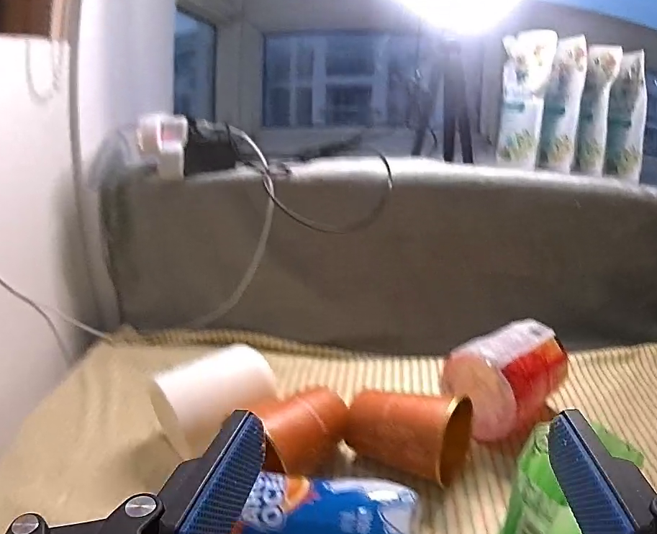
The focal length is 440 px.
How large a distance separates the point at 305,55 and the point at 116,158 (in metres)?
0.778

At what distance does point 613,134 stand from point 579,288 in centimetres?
31.3

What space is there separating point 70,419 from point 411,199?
431 millimetres

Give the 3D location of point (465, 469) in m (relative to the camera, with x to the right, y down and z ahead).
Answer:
(0.104, 0.159, 0.308)

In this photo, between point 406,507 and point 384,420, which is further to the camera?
point 384,420

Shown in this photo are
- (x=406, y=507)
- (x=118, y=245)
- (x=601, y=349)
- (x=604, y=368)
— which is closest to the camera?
(x=406, y=507)

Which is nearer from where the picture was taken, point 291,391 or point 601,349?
point 291,391

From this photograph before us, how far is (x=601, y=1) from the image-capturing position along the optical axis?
99.9cm

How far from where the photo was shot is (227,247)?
51.2 centimetres

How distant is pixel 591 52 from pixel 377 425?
67.0 centimetres

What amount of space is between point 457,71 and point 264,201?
0.306 metres

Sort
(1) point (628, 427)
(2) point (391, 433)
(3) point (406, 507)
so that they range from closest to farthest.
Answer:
(3) point (406, 507), (2) point (391, 433), (1) point (628, 427)

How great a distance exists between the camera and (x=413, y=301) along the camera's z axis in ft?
1.663

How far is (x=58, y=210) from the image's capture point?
49.1 cm

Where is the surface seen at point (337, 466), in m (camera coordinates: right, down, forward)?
(0.003, 0.156, 0.325)

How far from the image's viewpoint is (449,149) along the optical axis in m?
0.572

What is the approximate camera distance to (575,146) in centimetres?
59.4

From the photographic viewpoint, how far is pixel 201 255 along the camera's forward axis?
52.0 centimetres

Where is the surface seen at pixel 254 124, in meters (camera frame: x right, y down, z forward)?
(-0.223, -0.407, 1.223)

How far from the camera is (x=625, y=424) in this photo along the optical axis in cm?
32.3

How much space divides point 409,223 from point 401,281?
0.221ft

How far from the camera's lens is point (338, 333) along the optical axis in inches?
20.63
